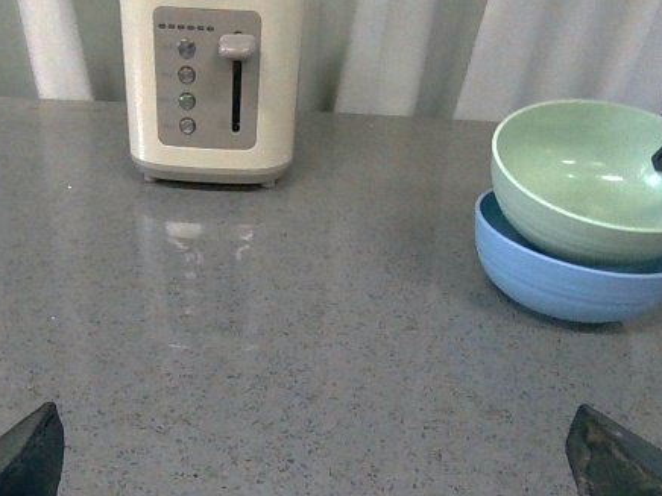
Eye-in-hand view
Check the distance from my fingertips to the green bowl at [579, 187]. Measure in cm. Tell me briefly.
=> It measures 40.2 cm.
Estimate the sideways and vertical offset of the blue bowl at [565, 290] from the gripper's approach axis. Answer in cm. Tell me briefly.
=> Move the gripper 17.2 cm right and 10.0 cm down.
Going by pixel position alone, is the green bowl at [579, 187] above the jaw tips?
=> Yes.
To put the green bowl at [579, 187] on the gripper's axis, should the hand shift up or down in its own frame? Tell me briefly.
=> Go down.
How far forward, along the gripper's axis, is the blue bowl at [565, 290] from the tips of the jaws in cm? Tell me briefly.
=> 22.6 cm more.
